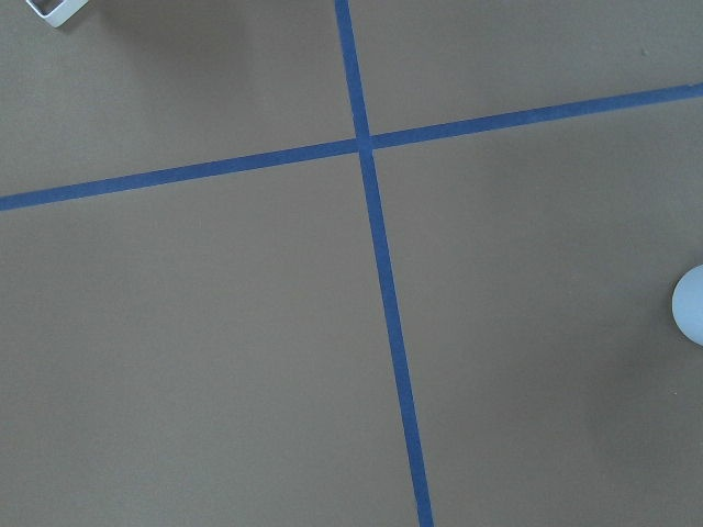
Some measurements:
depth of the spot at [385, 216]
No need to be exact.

36 centimetres

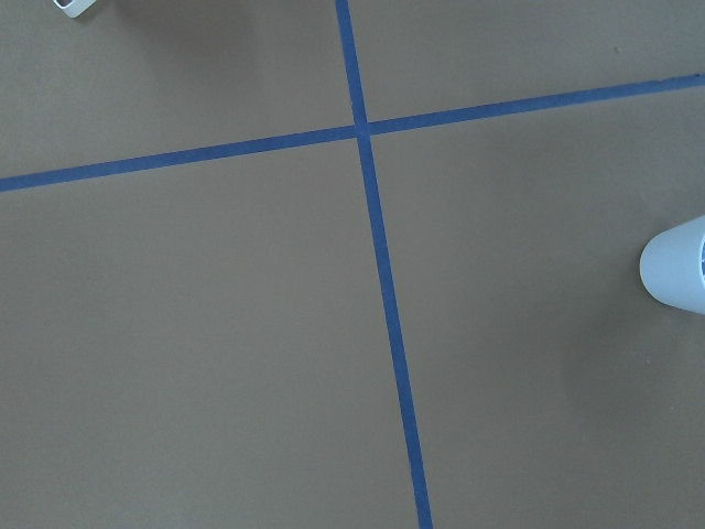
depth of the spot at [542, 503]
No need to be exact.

38 centimetres

